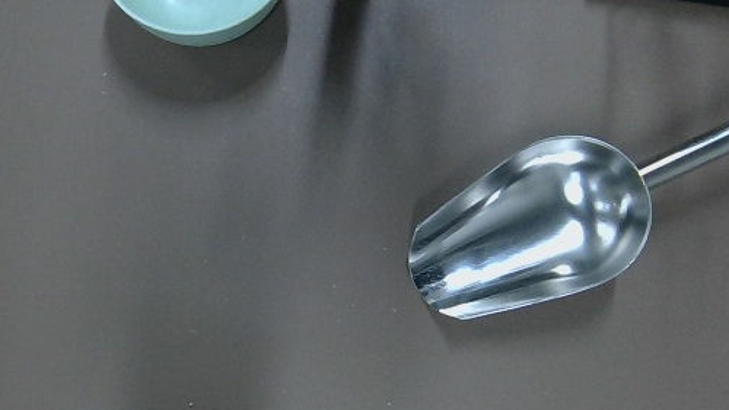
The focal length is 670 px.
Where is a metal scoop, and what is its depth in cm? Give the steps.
Location: (554, 222)
Endpoints: (553, 137), (595, 284)
Apparent size = sqrt((595 - 553)^2 + (284 - 137)^2) = 153 px
True size ≈ 9.6 cm
Depth = focal length * true size / apparent size = 670 * 9.6 / 153 = 42.0 cm
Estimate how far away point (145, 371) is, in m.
0.463
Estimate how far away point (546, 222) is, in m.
0.433
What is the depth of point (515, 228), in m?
0.434
